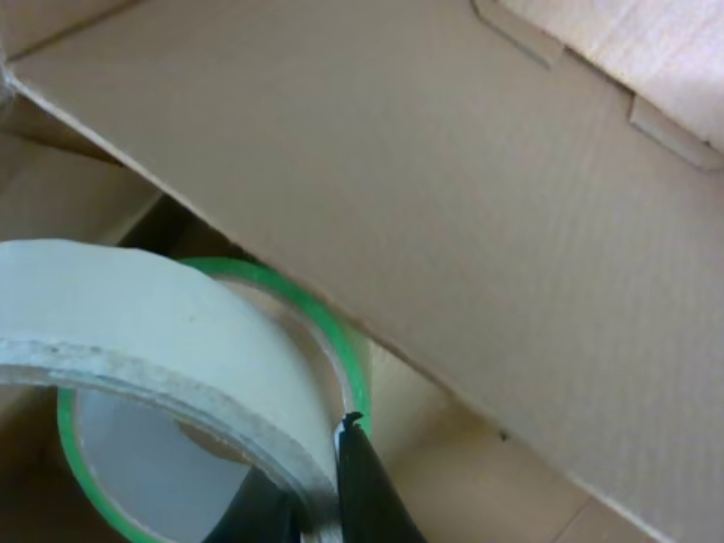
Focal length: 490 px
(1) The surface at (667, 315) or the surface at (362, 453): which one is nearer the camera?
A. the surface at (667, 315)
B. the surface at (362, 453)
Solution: B
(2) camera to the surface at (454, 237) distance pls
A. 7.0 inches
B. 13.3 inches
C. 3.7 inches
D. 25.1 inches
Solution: C
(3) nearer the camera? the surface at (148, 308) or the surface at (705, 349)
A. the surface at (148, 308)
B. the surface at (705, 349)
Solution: A
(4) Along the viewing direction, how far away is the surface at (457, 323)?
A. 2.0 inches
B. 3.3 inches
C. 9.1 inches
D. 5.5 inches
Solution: B
